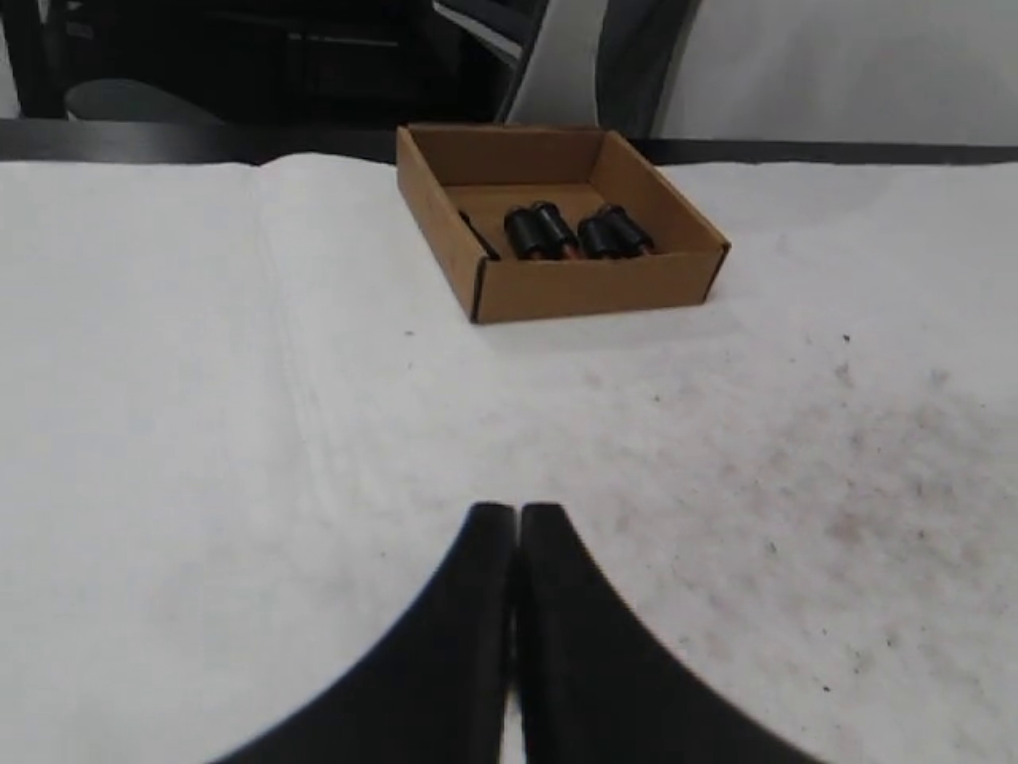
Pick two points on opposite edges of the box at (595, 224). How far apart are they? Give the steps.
Actual span ≈ 17.3 cm
Edges: (417, 224), (711, 224)
Span in pixels = 711 - 417 = 294 px
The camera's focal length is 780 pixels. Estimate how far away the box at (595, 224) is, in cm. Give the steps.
Depth = focal length * actual span / span in pixels = 780 * 17.3 / 294 = 45.9 cm
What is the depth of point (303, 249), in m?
0.43
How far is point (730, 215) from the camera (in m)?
0.57
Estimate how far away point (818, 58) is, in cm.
108.6
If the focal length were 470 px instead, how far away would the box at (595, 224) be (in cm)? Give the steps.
Depth = focal length * actual span / span in pixels = 470 * 17.3 / 294 = 27.7 cm
